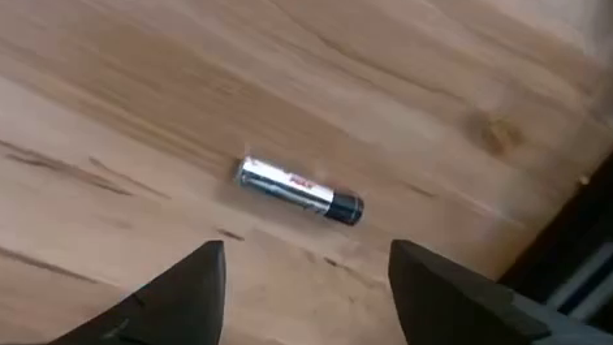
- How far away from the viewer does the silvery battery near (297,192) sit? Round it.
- 13 centimeters
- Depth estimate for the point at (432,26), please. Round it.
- 12 centimeters
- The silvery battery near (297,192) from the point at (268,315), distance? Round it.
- 5 centimeters
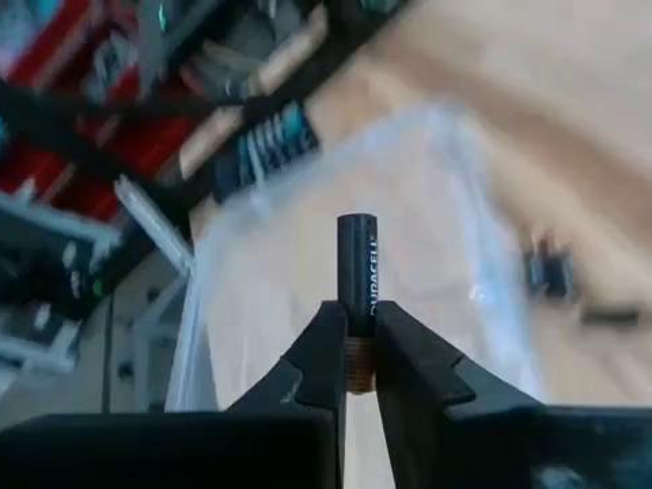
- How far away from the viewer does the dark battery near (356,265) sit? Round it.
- 10 centimeters
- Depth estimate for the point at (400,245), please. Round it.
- 38 centimeters
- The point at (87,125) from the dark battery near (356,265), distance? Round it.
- 54 centimeters
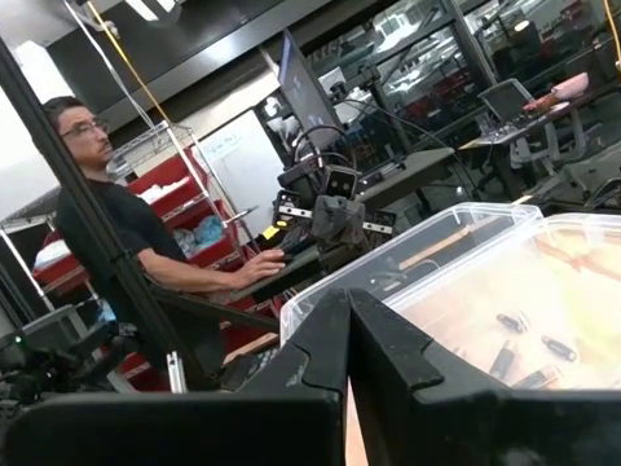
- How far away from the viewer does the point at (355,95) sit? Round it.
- 169 centimeters
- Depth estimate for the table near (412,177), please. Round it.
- 115 centimeters
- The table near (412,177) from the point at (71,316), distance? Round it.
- 147 centimeters
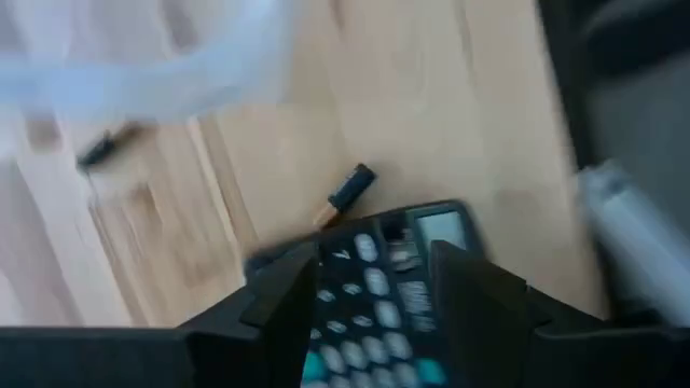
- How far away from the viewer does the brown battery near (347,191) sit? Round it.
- 23 centimeters
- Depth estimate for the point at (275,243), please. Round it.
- 24 centimeters
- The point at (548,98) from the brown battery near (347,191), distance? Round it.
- 15 centimeters
